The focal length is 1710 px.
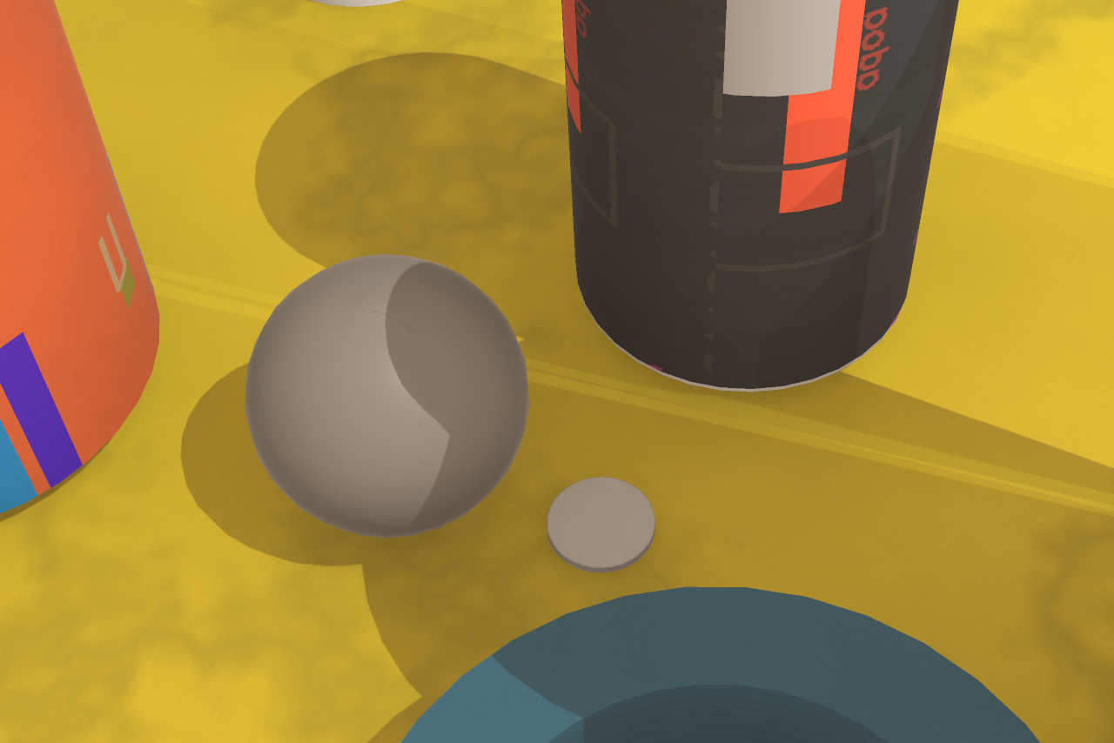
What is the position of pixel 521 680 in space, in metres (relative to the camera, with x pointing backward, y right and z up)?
(-0.262, -0.005, -0.047)

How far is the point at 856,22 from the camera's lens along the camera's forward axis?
25.3cm

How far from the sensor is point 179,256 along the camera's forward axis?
0.35m

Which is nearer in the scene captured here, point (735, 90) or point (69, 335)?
point (735, 90)

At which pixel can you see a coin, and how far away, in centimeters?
[600,525], 30.5 centimeters

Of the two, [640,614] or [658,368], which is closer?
[640,614]

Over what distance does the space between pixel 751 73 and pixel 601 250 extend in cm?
6.1

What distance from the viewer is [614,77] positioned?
274 millimetres

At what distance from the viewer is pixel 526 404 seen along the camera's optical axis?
294 millimetres

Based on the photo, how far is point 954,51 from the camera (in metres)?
0.38

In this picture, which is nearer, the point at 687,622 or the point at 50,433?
the point at 687,622

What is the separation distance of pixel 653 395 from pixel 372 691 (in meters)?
0.08

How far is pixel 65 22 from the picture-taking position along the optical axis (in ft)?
1.32

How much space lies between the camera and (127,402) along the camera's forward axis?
31.8cm

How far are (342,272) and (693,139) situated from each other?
0.06 metres

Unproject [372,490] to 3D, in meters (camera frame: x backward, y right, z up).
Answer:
(-0.277, -0.030, -0.019)

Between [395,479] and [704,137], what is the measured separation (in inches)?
2.91

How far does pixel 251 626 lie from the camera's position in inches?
11.71
